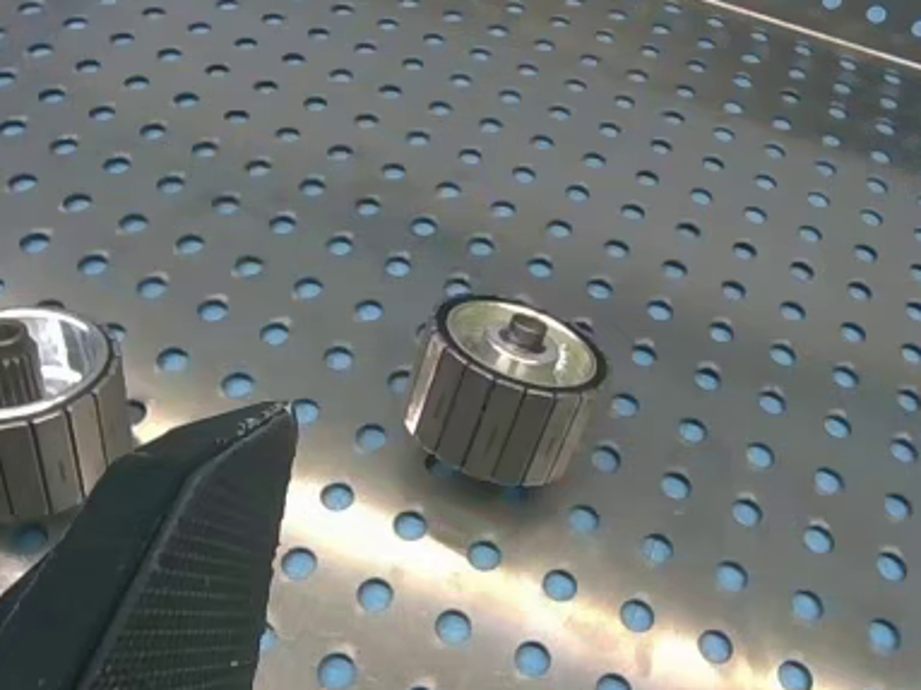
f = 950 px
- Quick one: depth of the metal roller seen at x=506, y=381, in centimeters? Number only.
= 17.7
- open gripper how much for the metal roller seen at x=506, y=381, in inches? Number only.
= 1.4
